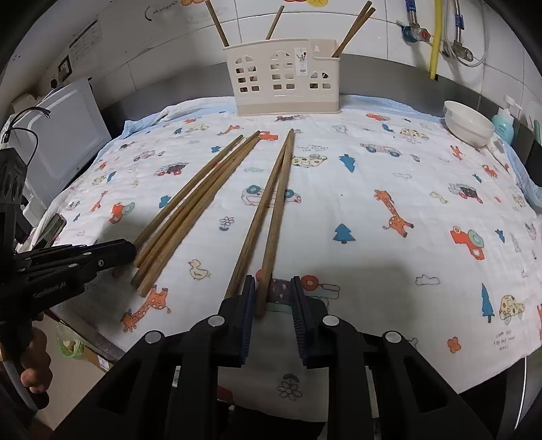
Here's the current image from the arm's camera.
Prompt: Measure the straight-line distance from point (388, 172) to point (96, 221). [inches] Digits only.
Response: 14.4

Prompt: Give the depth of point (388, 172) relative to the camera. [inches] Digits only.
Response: 7.7

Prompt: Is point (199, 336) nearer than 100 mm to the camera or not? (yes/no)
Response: Yes

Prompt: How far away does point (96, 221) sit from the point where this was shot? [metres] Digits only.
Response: 0.207

